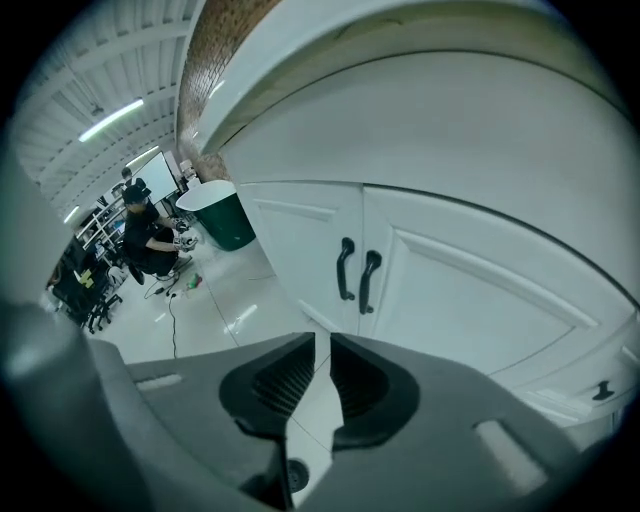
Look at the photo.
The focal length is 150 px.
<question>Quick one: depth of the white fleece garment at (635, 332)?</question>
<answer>I can't tell, because I don't see any white fleece garment.</answer>
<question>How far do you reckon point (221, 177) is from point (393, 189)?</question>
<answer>91.0 inches</answer>
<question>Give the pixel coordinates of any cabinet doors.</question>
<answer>(300, 245)</answer>
